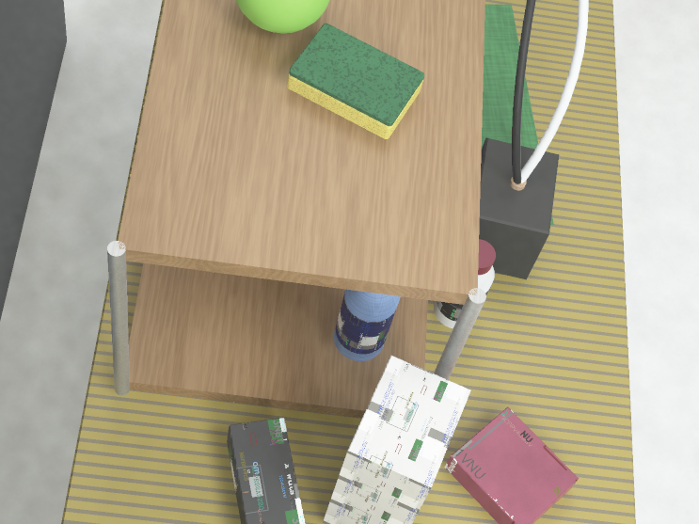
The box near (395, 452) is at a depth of 0.992 metres.
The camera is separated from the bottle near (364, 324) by 1.134 metres.
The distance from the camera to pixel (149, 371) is 1.164 metres.
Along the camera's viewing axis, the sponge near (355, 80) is 1.035 metres out.
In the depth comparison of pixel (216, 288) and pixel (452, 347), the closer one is pixel (452, 347).
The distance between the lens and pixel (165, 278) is 1.213 metres.
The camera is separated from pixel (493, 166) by 1.236 metres.
